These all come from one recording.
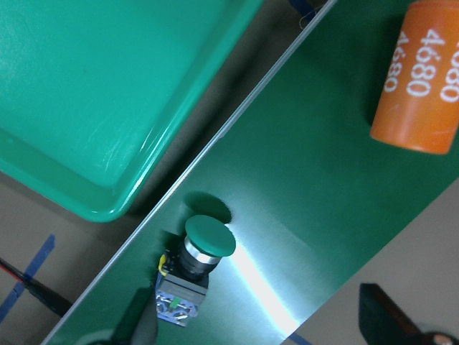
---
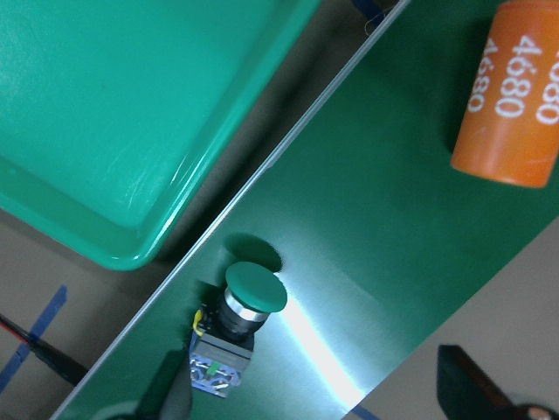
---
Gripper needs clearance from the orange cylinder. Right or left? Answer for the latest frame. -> left
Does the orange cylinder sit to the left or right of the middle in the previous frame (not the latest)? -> right
